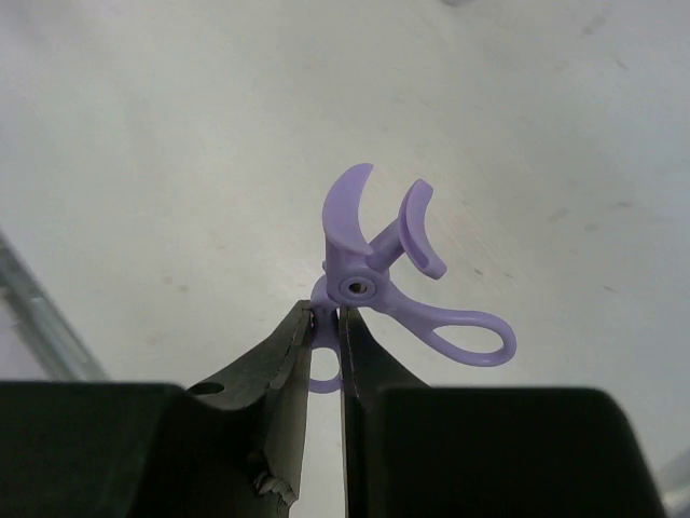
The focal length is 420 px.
Q1. Estimate how far from the lens the spot at (616, 214) is. Reply in plain English.
A1. The camera sees the spot at (616, 214) at a depth of 11.7 in.

Q2. Find the real distance, not the image one, between the spot at (27, 144) and the spot at (544, 83). Reply in plain English.
A2. The actual distance between the spot at (27, 144) and the spot at (544, 83) is close to 17.4 in.

Q3. Where along the depth axis is the spot at (270, 485), counting from the camera? Reply in plain English.
A3. The z-distance from the camera to the spot at (270, 485) is 2.7 in.

